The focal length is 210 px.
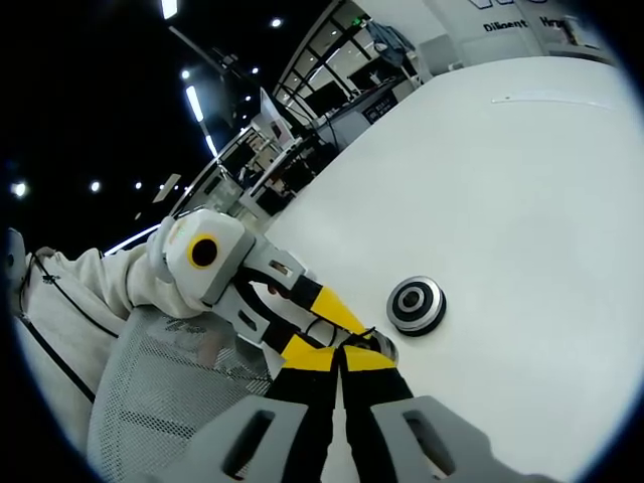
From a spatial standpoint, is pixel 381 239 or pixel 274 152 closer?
pixel 381 239

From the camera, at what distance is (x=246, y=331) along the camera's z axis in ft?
0.494

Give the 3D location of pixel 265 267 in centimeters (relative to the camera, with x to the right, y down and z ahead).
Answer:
(-5.6, 1.6, 16.9)

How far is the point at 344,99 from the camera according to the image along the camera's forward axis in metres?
2.297

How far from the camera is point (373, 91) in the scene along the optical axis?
178.8cm

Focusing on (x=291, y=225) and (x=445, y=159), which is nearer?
(x=445, y=159)

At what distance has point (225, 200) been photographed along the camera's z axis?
4.246 metres

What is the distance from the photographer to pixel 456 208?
18.5cm

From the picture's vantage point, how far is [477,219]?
0.520ft

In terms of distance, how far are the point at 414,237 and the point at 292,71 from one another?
16.587 ft

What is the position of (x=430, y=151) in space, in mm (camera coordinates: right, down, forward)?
(153, -151, 287)

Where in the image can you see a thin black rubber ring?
(333, 325)

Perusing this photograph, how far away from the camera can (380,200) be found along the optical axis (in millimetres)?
289

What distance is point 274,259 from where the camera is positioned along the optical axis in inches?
6.80

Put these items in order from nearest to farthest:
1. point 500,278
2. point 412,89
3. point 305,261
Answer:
1. point 500,278
2. point 305,261
3. point 412,89

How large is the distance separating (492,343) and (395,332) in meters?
0.075

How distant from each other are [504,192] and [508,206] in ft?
0.069

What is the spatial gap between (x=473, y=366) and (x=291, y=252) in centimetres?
33.2
